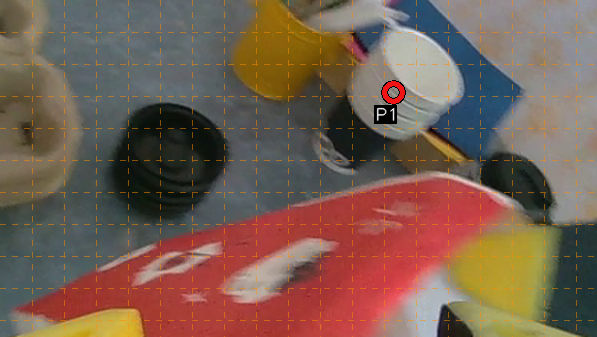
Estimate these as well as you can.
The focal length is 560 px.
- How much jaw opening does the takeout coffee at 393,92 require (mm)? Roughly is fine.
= 83
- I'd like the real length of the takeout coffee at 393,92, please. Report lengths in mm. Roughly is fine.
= 174
